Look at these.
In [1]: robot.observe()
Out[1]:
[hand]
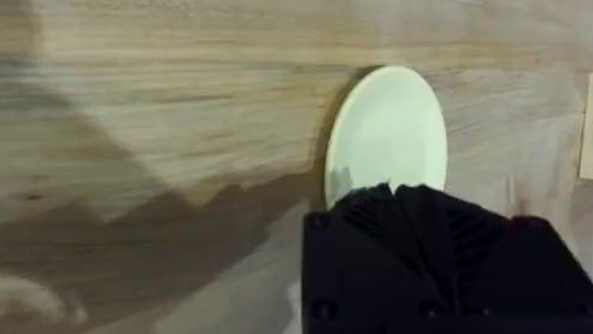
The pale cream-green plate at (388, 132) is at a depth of 0.253 m.
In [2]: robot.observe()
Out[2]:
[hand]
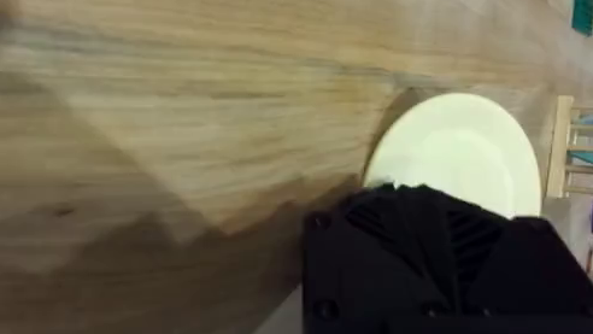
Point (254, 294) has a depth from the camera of 0.154 m.
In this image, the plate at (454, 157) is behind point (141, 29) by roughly 0.113 m.
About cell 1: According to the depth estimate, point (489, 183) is 0.361 m from the camera.
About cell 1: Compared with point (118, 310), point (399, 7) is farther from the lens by 0.097 m.
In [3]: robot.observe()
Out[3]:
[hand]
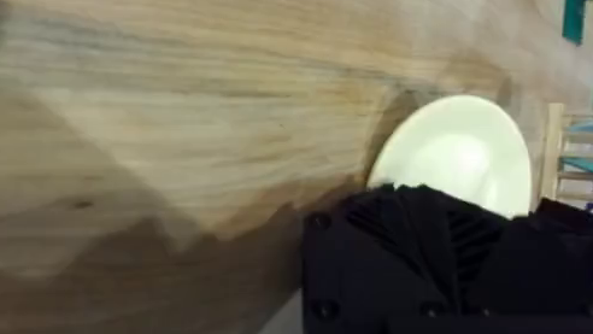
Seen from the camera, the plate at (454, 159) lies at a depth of 0.215 m.
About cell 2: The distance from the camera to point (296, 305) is 0.177 m.
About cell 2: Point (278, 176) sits 0.157 m from the camera.
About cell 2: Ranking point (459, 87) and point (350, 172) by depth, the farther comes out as point (459, 87).
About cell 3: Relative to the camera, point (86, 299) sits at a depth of 0.105 m.
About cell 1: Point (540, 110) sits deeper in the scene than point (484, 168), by 0.073 m.
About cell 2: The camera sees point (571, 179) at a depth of 0.606 m.
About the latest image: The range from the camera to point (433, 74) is 0.258 m.
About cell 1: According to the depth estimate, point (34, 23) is 0.129 m from the camera.
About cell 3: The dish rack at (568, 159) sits 0.545 m from the camera.
